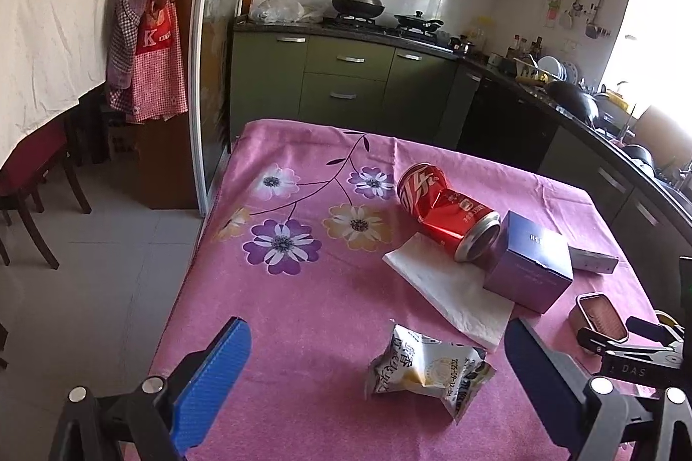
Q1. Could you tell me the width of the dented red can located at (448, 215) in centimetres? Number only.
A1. 5.3

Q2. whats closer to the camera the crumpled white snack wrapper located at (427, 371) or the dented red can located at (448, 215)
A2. crumpled white snack wrapper

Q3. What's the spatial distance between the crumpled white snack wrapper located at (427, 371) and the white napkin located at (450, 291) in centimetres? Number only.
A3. 10.2

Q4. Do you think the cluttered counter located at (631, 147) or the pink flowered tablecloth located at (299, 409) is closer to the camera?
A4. pink flowered tablecloth

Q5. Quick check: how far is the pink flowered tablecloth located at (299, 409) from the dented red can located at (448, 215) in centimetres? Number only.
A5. 21.2

